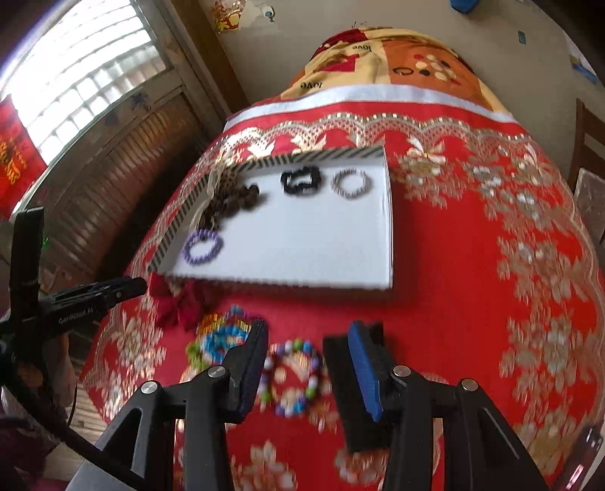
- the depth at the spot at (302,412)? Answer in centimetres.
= 18.1
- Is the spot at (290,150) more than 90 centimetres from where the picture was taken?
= No.
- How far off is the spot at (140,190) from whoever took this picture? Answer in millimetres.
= 497
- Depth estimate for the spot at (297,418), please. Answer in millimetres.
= 179
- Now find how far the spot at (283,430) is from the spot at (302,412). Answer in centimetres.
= 2.6
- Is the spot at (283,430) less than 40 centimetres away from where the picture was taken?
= Yes.
